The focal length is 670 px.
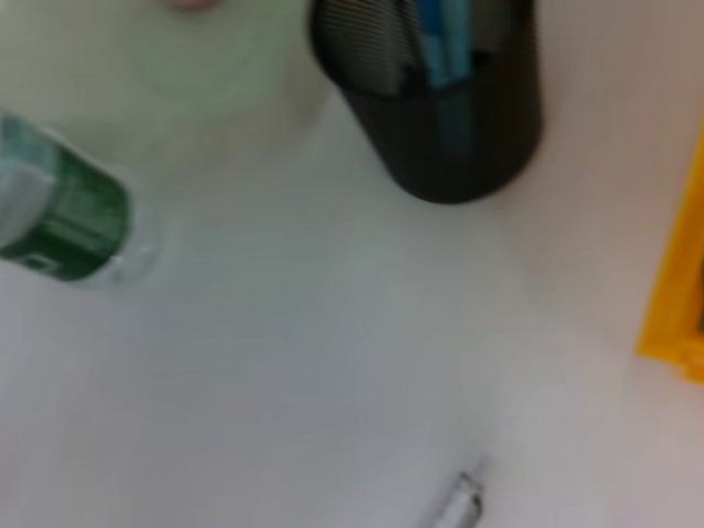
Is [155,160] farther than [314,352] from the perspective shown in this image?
Yes

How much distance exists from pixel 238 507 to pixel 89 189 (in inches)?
6.35

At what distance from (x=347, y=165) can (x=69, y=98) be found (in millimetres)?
191

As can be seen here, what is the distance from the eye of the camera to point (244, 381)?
327 mm

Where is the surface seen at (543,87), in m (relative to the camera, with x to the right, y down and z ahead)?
(0.092, -0.085, 0.324)

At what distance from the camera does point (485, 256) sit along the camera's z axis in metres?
0.309

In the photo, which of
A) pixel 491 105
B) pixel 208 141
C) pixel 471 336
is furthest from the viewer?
pixel 208 141

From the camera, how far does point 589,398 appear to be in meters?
0.277

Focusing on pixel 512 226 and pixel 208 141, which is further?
pixel 208 141

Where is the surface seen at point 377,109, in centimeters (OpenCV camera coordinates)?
(0.9, -5.7, 24.7)

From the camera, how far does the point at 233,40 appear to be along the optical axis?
386 millimetres

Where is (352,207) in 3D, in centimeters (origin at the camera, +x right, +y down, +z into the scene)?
(0.0, -2.8, 33.8)

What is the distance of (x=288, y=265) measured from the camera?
0.339m

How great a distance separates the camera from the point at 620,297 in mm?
285

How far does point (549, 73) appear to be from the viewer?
325 mm

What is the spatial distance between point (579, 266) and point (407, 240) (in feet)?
0.260

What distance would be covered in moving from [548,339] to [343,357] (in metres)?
0.093

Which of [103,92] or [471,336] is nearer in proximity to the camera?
[471,336]

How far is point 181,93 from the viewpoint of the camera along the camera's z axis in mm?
388

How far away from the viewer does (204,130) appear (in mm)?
381

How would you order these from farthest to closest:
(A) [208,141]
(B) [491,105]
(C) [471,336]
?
1. (A) [208,141]
2. (C) [471,336]
3. (B) [491,105]

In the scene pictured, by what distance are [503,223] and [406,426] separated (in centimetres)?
10.3

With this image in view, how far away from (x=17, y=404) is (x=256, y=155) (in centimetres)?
18.4
